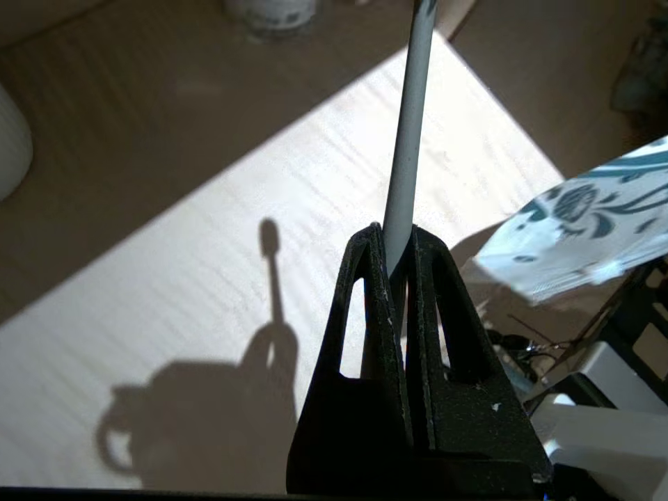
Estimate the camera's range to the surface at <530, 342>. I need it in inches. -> About 25.7 inches.
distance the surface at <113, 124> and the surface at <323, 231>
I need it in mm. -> About 160 millimeters.
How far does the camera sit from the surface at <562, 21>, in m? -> About 1.519 meters.
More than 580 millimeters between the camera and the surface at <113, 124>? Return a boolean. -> False
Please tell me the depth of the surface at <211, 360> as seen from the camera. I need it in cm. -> About 29.1 centimeters.
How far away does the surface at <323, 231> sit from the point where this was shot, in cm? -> About 33.0 centimeters.
